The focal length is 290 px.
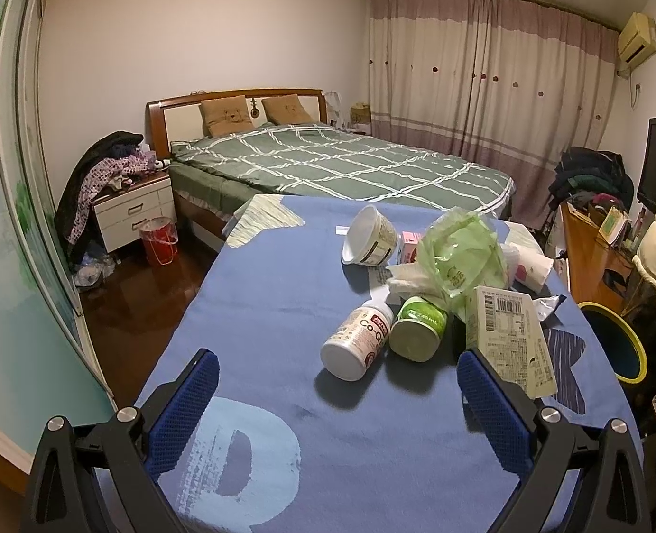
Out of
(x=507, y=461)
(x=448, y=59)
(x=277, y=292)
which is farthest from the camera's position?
(x=448, y=59)

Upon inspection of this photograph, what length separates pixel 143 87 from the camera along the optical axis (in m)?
1.570

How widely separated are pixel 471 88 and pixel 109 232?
136.17 inches

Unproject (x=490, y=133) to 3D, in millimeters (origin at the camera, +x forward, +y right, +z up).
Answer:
(2455, 1671, 1383)

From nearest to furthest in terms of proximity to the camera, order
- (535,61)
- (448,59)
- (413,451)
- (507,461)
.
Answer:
(507,461)
(413,451)
(535,61)
(448,59)

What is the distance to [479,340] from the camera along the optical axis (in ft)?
0.806

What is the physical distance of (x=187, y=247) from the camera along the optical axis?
1.911 metres

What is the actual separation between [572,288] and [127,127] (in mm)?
2743

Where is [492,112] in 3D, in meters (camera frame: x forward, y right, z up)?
(2.354, 1.676, 1.598)

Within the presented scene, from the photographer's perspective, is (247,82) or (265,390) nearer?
(265,390)

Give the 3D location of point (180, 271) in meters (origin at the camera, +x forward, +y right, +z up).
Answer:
(1.676, -0.933, -0.030)

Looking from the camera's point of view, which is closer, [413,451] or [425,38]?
[413,451]

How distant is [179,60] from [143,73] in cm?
31.9

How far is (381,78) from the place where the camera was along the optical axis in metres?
2.976

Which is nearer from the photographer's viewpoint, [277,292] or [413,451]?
[413,451]

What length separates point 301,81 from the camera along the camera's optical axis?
262.4cm

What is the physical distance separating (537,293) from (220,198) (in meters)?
1.443

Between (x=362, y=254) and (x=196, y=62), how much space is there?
7.987 feet

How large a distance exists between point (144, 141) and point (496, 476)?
98.99 inches

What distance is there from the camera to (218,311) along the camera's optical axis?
0.345 m

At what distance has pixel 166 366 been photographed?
0.266m

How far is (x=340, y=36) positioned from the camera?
8.654ft

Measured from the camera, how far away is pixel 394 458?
202mm
